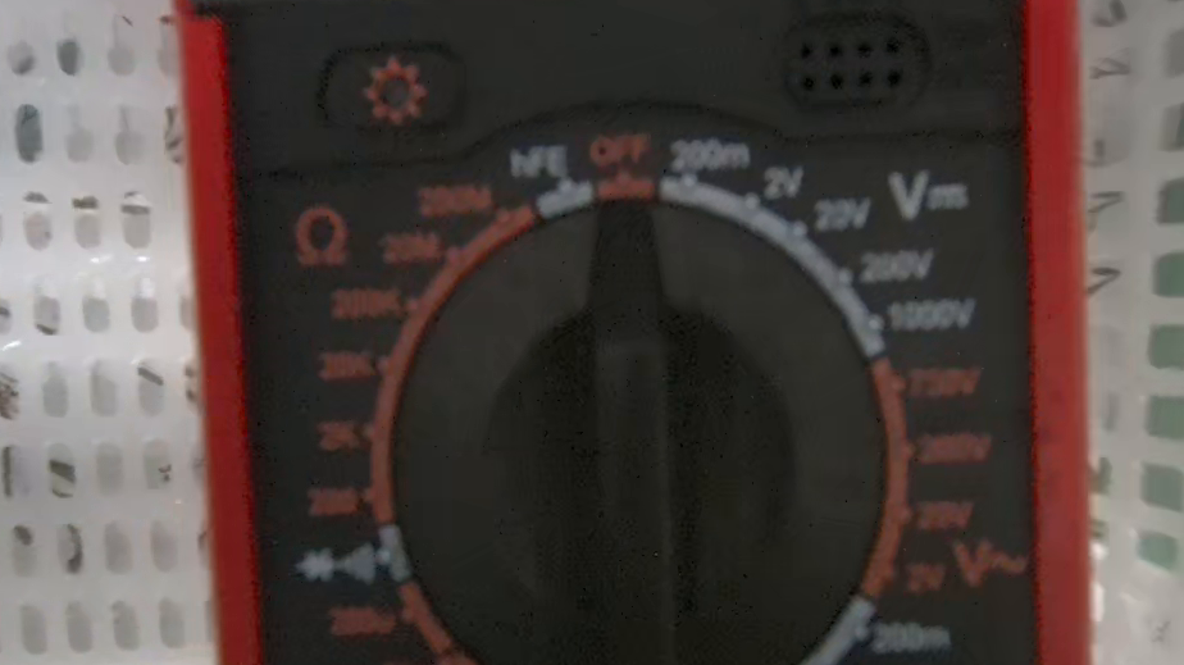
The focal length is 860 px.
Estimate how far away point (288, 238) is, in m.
0.076
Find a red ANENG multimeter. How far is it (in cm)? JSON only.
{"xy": [627, 12], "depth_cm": 7.5}
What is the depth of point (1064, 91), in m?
0.075
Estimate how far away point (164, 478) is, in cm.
18.5
